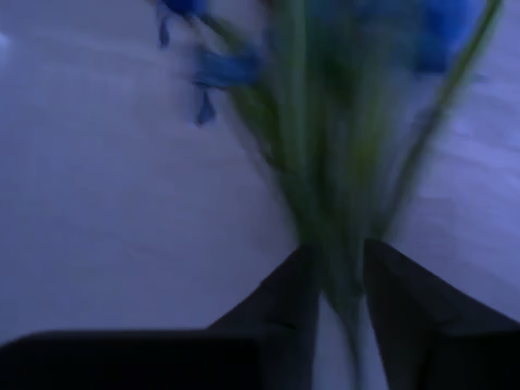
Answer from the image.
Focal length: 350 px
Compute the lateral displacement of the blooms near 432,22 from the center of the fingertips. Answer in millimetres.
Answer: Should be 47 mm to the right.
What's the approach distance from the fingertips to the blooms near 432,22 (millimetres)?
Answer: About 89 mm along the axis.
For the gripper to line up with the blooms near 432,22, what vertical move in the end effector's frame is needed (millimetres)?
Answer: 73 mm up.
